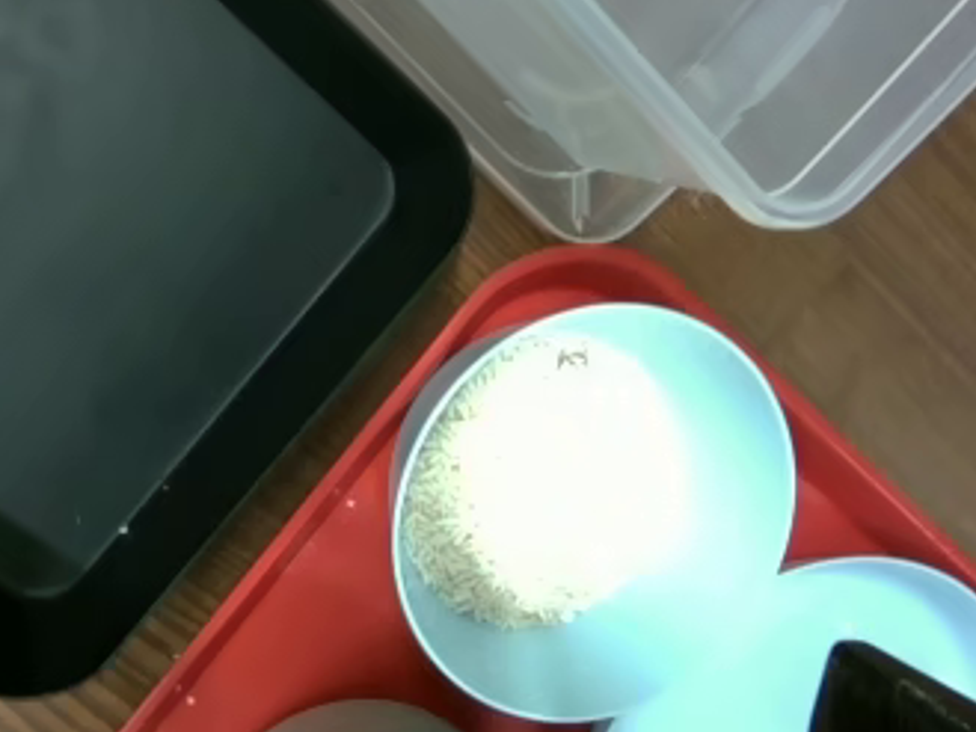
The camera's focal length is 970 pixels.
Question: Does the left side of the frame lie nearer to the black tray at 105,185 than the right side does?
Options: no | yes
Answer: yes

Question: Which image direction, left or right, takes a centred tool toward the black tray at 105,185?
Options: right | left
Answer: left

